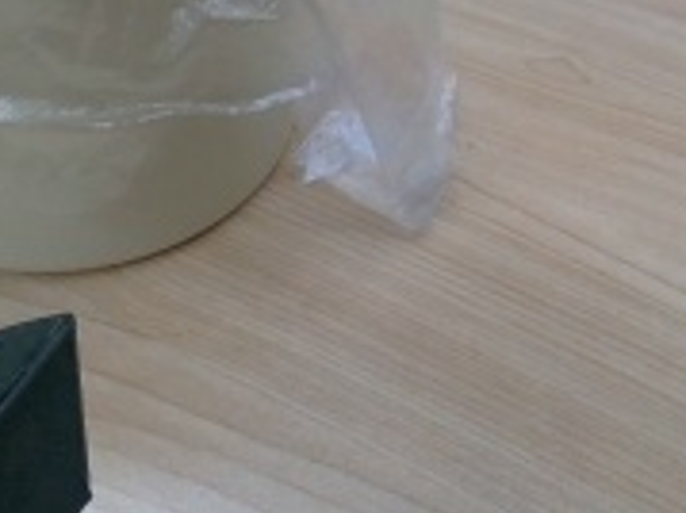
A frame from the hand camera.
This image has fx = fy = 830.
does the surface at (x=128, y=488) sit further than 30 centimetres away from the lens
No
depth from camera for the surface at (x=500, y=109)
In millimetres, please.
About 258 millimetres
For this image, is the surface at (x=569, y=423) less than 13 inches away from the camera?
Yes
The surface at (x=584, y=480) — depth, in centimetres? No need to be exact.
About 18 centimetres
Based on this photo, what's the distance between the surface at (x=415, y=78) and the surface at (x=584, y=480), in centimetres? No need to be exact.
About 10 centimetres
